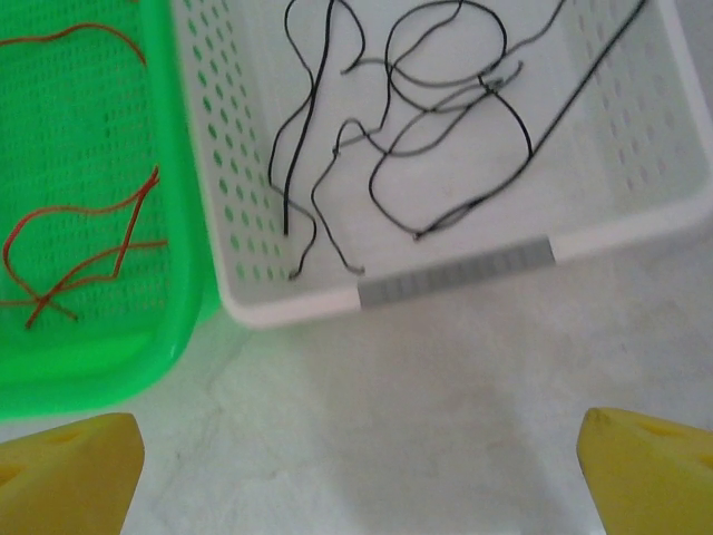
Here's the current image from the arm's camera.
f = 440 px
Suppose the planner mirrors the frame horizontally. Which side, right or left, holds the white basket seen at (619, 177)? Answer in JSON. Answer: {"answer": "left"}
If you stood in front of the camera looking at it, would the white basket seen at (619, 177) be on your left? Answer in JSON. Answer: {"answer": "yes"}
